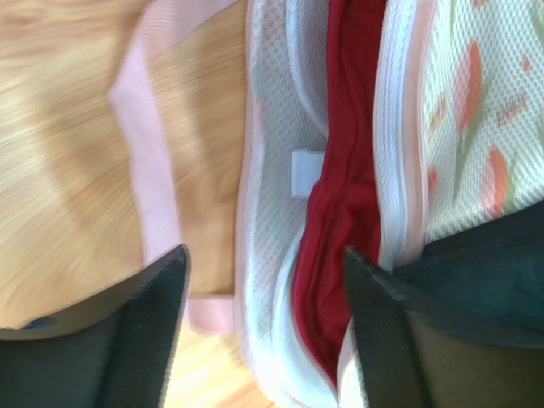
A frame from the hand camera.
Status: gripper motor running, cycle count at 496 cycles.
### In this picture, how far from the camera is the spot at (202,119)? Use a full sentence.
Seen from the camera, the spot at (202,119) lies at a depth of 172 mm.

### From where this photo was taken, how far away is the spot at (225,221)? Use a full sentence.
The depth of the spot at (225,221) is 193 mm.

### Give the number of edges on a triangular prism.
Nine edges

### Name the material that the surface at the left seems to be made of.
Wood or wood-look laminate

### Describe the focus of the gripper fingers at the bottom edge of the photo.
Blurry and out of focus

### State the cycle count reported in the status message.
The reported cycle count is 496 cycles.

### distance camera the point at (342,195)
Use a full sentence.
As far as I can tell, the point at (342,195) is 187 mm from the camera.

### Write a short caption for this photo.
Gripper over an open, carrot-patterned mesh bag

